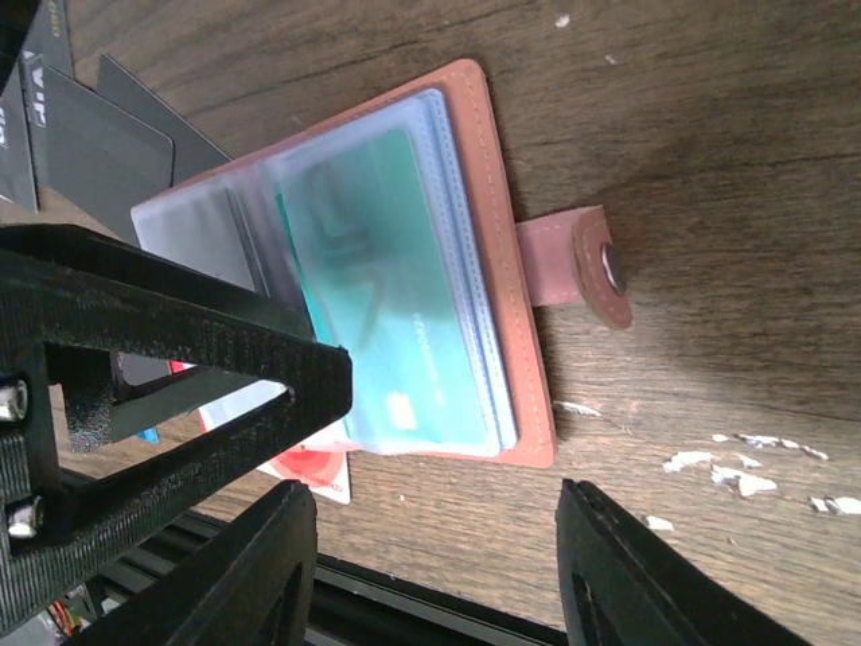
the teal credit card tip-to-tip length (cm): 8.8
